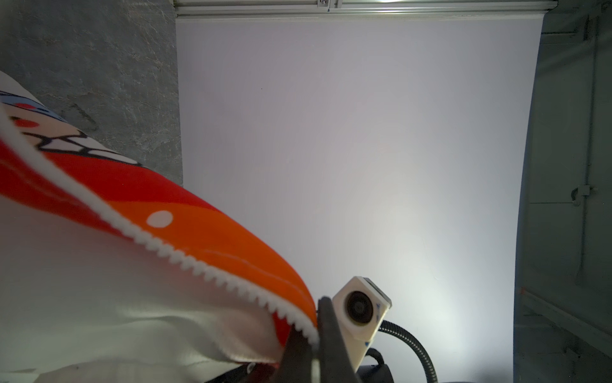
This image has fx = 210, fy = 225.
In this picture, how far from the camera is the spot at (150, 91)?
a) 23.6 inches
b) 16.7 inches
b

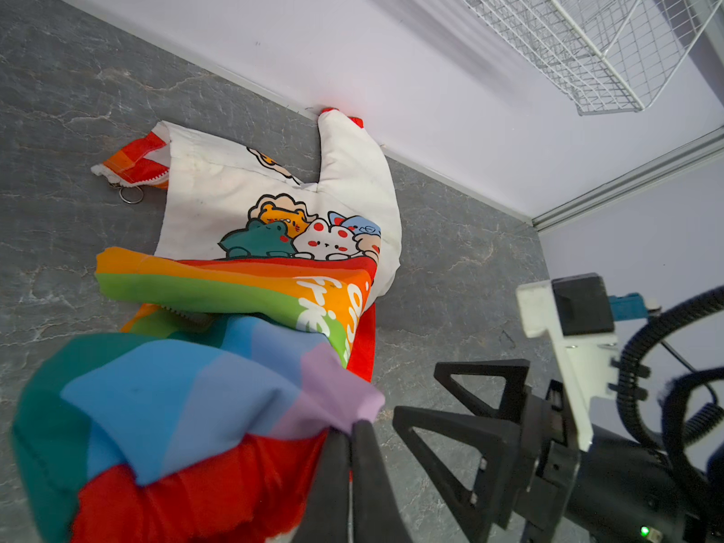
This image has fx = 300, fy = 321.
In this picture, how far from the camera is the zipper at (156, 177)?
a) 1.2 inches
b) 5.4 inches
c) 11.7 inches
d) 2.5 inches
c

